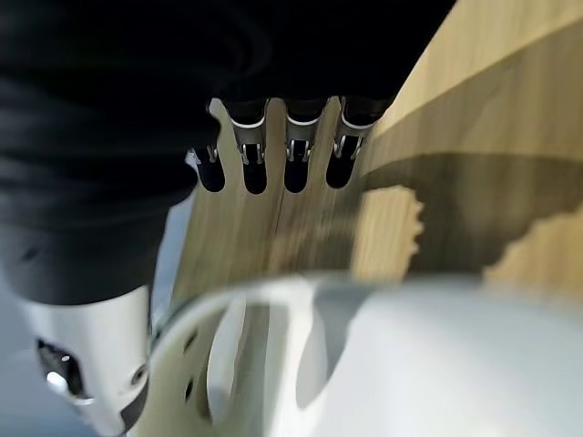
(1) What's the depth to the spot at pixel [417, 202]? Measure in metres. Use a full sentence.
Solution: The spot at pixel [417, 202] lies at roughly 0.163 metres from the camera.
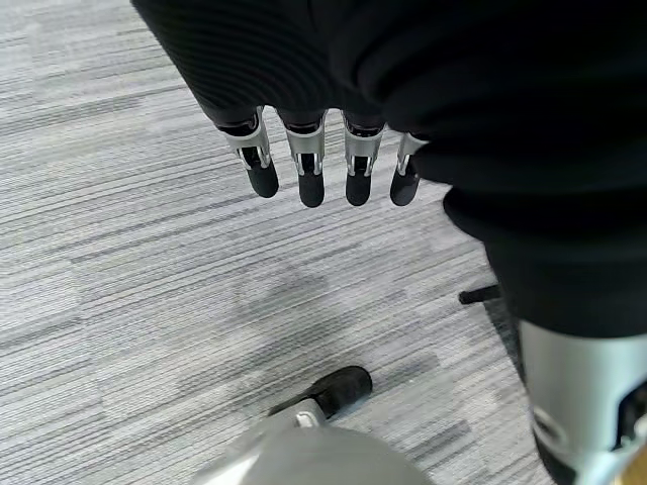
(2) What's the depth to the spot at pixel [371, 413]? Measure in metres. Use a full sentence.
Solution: The spot at pixel [371, 413] lies at roughly 0.506 metres from the camera.
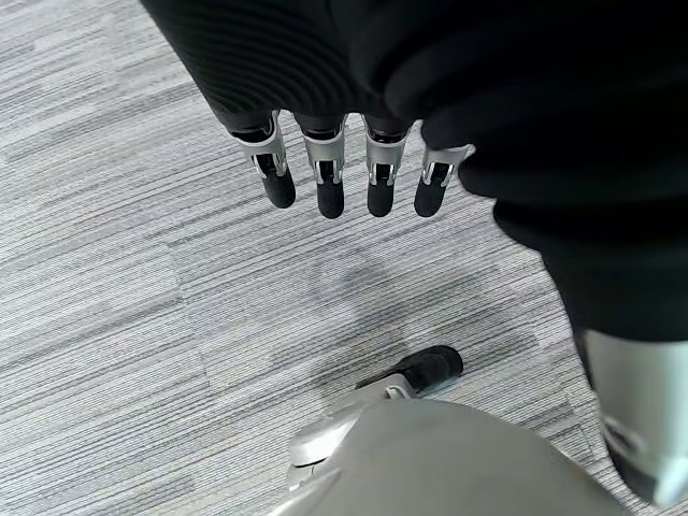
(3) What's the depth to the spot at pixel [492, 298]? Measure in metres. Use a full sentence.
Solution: The spot at pixel [492, 298] lies at roughly 0.539 metres from the camera.
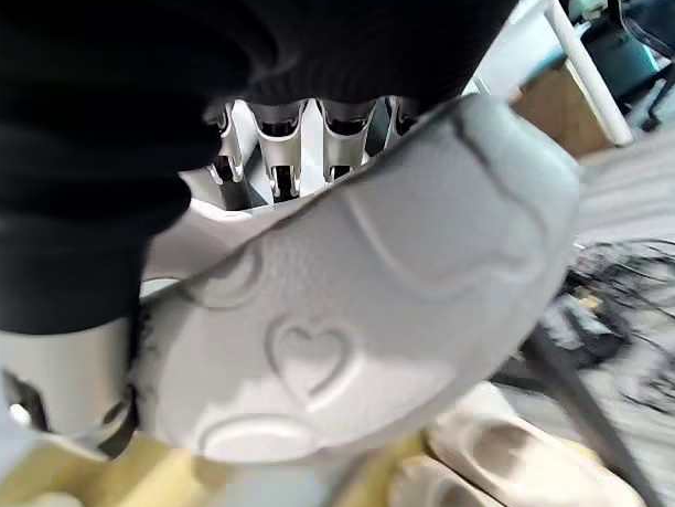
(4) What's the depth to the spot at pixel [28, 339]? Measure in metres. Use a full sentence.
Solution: The spot at pixel [28, 339] lies at roughly 0.054 metres from the camera.
